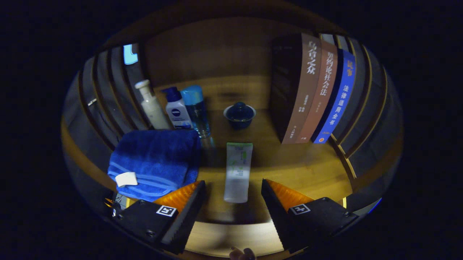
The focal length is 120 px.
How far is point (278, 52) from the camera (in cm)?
18.1
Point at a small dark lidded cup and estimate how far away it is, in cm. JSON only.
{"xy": [239, 115], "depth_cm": 25.9}
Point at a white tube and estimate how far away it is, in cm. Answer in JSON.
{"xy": [238, 171], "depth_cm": 20.4}
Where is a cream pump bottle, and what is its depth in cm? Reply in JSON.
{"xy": [152, 106], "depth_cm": 21.5}
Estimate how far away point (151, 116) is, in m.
0.23
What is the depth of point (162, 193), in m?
0.14
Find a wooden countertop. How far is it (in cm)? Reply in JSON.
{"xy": [307, 169], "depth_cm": 19.2}
